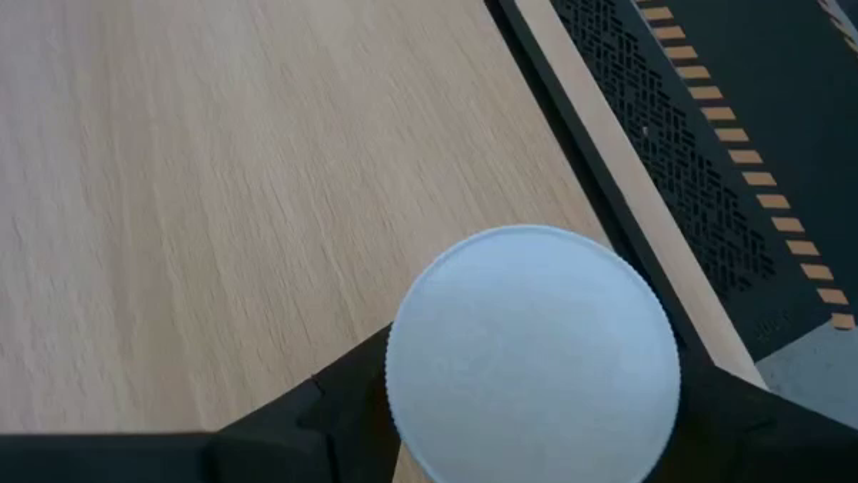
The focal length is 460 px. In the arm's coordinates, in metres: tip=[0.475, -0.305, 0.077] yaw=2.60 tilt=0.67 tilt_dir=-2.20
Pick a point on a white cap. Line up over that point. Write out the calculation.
White cap: pixel (534, 363)
Spot straight below the gripper: (505, 337)
Error right in the picture ≈ -0.002 m
Error up in the picture ≈ -0.010 m
Picture right, in the arm's axes = (cos(yaw), sin(yaw)) = (cos(2.60), sin(2.60)) = (-0.857, 0.516)
Picture up, in the arm's axes = (-sin(yaw), cos(yaw)) = (-0.516, -0.857)
Move = error right × picture right + error up × picture up = -0.002 × (-0.857, 0.516) + (-0.010) × (-0.516, -0.857) = (0.007, 0.008) m
Target = tip + move = (0.475, -0.305) + (0.007, 0.008) = (0.482, -0.297) m
Distance to move = √(0.007² + 0.008²) = 0.011 m
Already lined up (within 0.02 m)? 0.011 < 0.02, so yes
